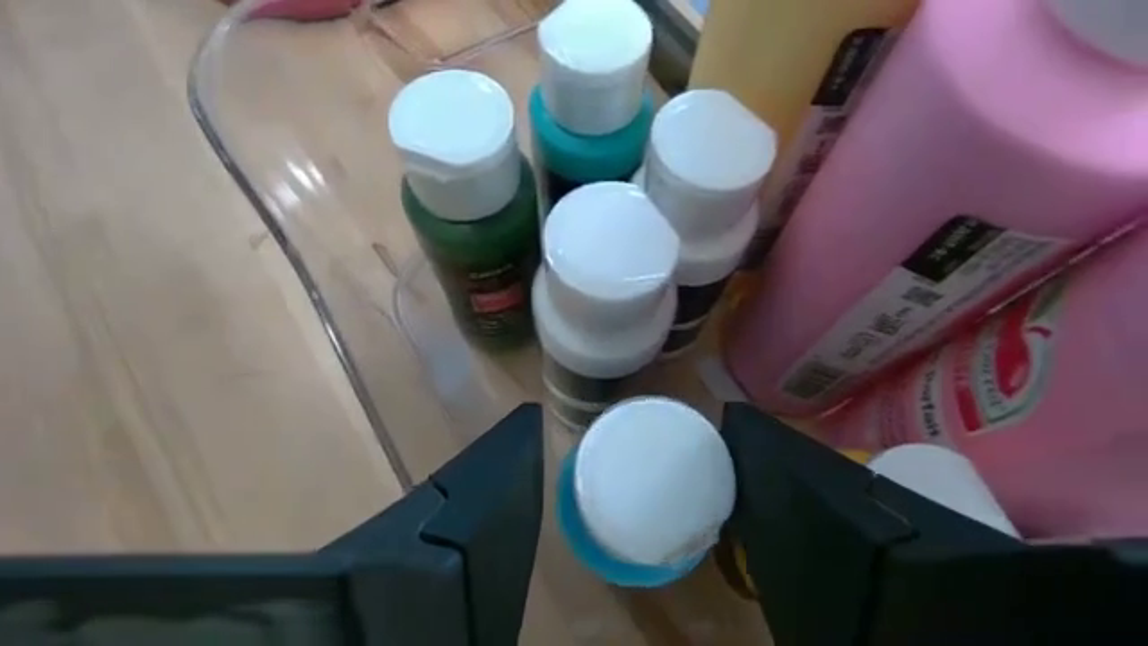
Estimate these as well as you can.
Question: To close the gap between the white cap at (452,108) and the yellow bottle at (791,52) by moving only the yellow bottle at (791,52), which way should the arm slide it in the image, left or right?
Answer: left

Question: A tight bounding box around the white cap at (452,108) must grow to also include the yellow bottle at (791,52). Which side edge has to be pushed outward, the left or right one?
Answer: right

